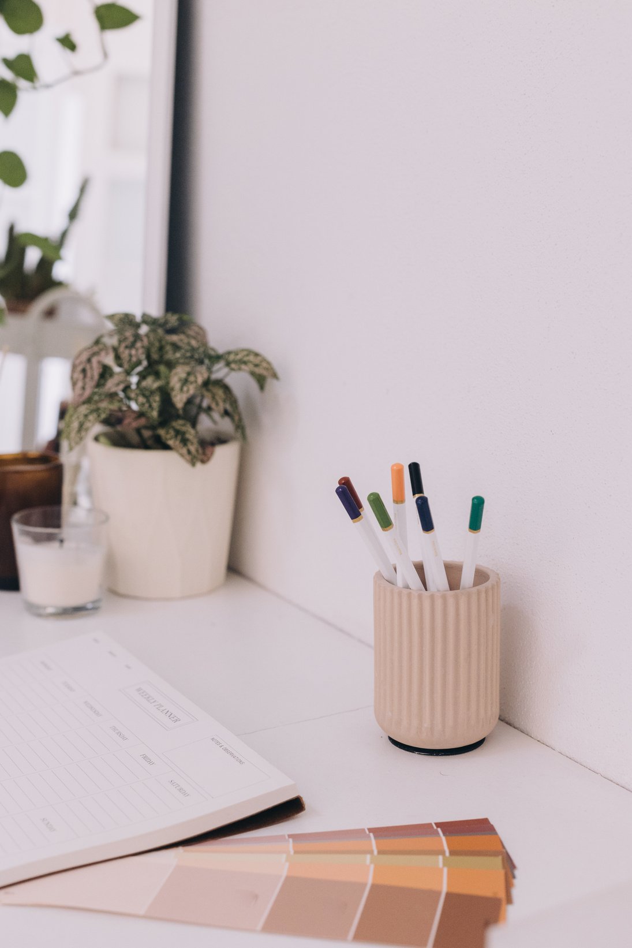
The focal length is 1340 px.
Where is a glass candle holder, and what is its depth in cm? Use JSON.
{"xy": [60, 558], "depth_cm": 103.3}
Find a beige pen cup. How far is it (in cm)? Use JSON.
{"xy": [438, 663], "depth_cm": 79.0}
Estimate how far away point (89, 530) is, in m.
1.071
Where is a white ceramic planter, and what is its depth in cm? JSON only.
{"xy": [166, 518], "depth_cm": 107.9}
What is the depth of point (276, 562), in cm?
111.8
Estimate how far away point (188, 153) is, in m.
1.242
